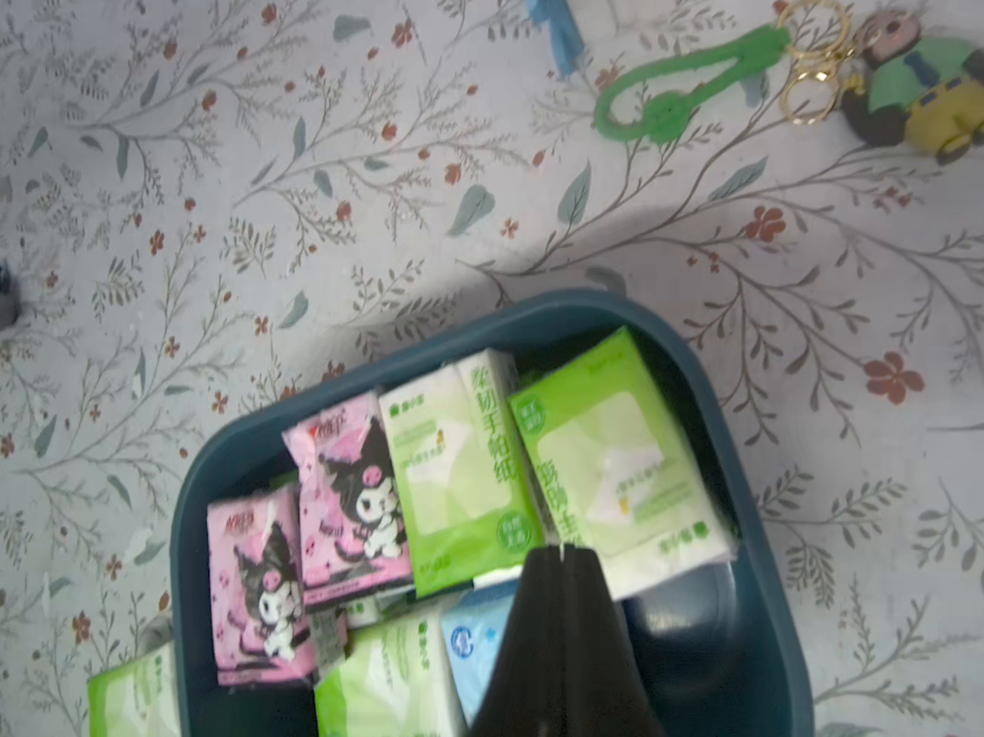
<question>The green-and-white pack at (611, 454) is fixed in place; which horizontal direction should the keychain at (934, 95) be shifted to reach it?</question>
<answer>left</answer>
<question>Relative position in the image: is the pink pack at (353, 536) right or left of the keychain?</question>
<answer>left</answer>
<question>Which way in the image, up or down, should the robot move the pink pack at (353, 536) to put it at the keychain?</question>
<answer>up</answer>
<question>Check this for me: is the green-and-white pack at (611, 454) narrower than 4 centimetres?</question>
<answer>No</answer>
